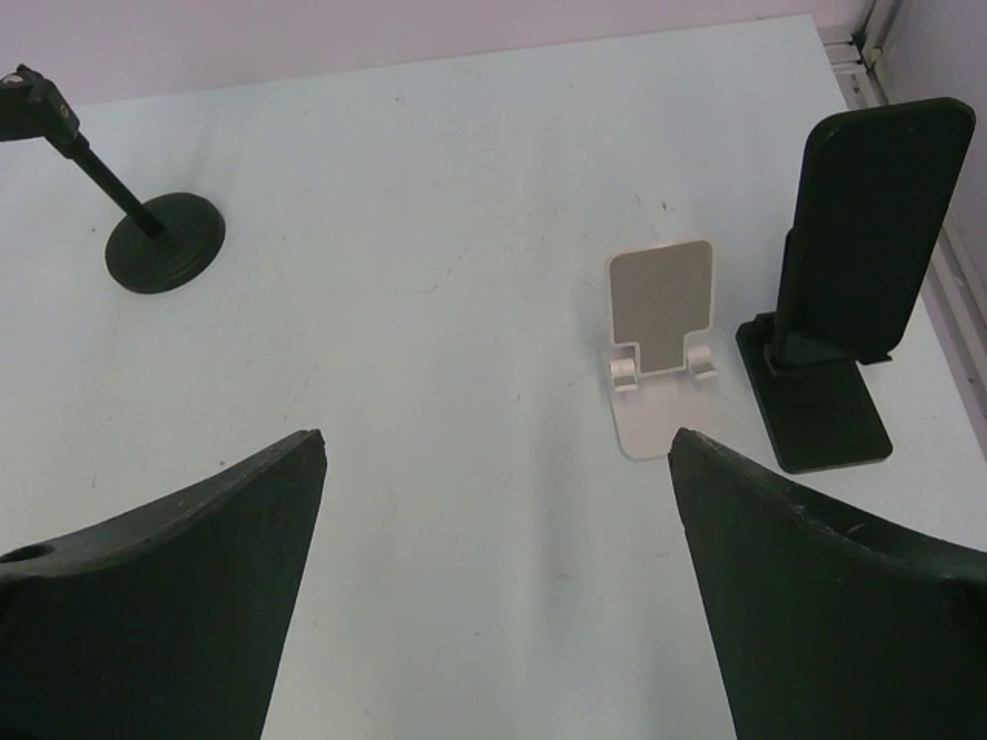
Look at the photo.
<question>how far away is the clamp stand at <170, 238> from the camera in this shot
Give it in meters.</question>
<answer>It's roughly 0.55 meters from the lens.</answer>
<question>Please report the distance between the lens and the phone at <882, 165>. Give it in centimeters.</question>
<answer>Roughly 29 centimeters from the viewpoint.</answer>
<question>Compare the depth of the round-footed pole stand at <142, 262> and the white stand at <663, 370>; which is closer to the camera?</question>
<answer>The nearer one is the white stand.</answer>
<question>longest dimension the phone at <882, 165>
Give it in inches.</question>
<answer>Probably 6 inches.</answer>
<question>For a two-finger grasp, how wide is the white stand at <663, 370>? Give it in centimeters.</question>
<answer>About 6 centimeters, judging by the image.</answer>
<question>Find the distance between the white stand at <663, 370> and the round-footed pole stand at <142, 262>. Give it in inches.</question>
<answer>Roughly 18 inches in a straight line.</answer>
